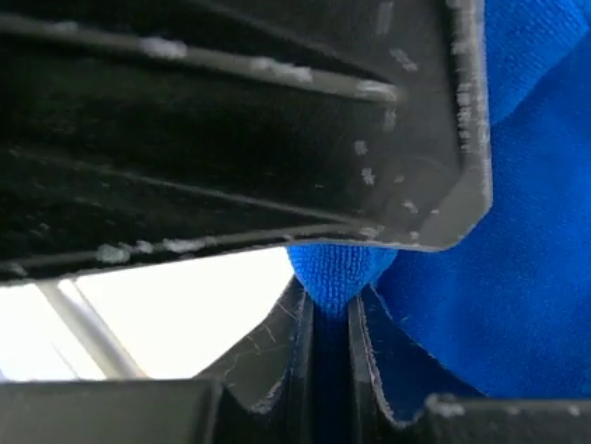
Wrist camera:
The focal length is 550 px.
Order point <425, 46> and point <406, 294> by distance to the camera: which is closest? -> Point <425, 46>
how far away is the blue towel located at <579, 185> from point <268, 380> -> 110 mm
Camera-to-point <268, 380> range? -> 79 mm
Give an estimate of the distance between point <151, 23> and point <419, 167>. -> 40 mm
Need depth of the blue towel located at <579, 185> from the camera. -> 145 mm
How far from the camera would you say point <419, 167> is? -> 75 mm
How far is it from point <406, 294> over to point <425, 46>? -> 117 mm
